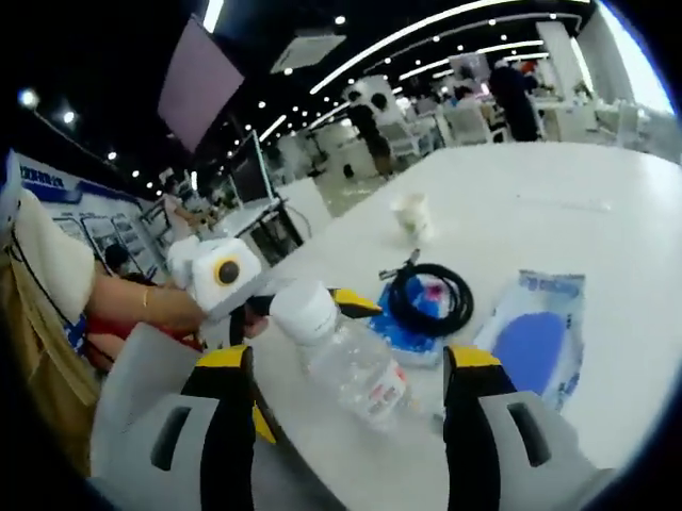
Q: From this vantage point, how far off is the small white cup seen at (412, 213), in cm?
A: That's 37.8 centimeters.
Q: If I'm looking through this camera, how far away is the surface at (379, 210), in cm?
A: 64.3 centimeters, roughly.
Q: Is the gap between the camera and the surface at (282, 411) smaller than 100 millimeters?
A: no
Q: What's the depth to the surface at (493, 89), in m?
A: About 1.587 meters.
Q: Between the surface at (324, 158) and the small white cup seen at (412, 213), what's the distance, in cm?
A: Straight line: 518.4 centimeters.
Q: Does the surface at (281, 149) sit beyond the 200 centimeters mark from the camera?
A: yes
